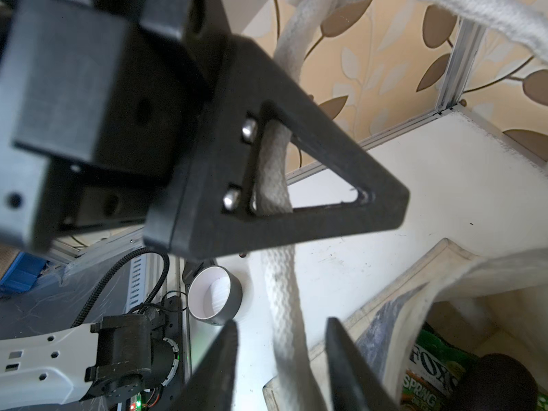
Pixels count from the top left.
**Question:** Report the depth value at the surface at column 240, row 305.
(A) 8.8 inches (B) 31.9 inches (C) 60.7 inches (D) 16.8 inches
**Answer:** D

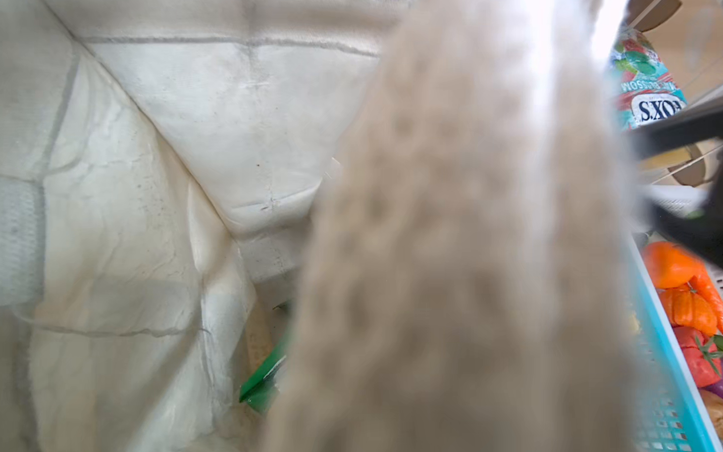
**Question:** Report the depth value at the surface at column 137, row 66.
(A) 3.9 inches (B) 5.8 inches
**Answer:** B

